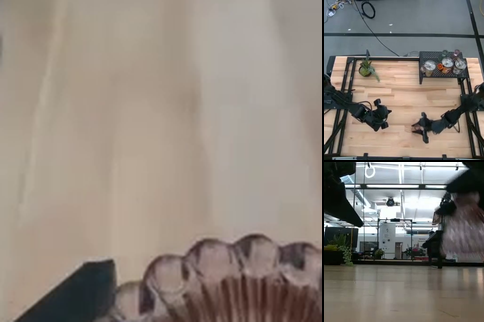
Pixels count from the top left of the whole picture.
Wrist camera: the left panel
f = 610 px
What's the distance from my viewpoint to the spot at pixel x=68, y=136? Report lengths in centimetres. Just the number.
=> 32.3
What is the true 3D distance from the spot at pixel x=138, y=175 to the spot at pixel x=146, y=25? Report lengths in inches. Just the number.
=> 5.1
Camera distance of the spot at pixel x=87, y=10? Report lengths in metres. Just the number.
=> 0.417
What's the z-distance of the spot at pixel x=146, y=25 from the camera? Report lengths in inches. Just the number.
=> 14.9
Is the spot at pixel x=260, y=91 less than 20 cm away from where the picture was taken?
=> Nope
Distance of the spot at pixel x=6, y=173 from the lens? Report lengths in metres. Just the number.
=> 0.317
